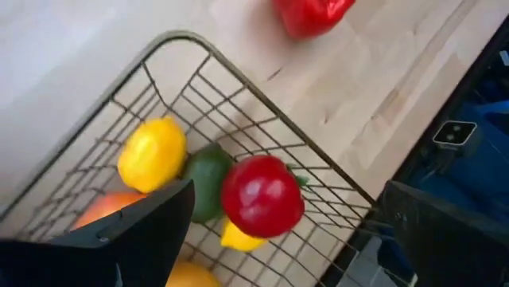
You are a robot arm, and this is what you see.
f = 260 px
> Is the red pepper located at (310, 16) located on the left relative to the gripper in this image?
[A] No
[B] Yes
[A] No
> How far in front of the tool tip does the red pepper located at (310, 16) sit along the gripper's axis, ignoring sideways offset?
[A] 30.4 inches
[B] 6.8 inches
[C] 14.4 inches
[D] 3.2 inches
[B] 6.8 inches
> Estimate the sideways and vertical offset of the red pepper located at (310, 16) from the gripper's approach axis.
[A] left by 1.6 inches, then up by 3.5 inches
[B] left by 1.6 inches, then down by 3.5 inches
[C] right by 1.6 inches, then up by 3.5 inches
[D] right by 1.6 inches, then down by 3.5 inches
[C] right by 1.6 inches, then up by 3.5 inches
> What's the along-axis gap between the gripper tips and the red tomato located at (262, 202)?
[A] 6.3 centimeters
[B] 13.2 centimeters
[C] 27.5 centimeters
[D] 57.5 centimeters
[A] 6.3 centimeters
